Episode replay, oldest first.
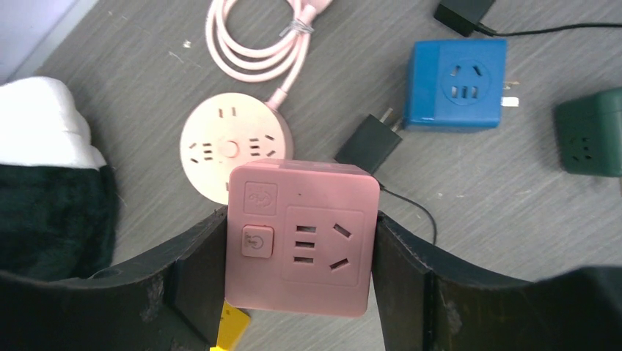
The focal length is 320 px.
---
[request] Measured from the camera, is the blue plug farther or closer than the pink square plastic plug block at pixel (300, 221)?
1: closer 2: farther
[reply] 2
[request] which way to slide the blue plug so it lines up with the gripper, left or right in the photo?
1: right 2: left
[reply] 2
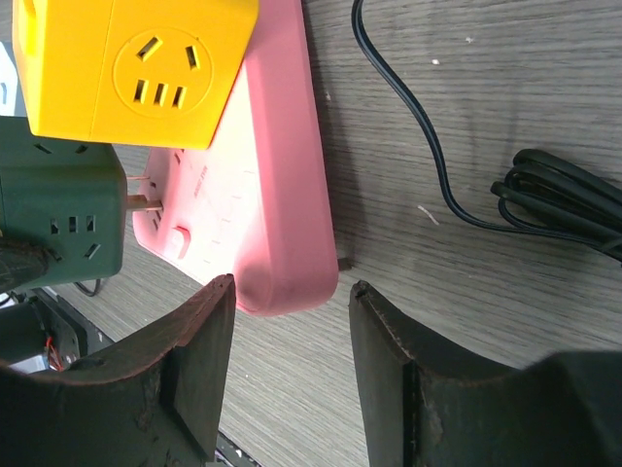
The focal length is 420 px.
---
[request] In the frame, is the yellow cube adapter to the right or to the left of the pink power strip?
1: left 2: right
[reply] 1
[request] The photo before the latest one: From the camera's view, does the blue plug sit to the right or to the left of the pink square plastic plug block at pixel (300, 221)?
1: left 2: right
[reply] 2
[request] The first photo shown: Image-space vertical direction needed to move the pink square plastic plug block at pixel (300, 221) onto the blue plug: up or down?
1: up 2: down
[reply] 1
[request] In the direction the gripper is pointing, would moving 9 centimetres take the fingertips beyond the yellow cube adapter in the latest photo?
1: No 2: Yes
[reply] 2
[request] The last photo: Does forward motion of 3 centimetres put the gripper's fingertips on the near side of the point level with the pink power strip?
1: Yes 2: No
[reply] 2
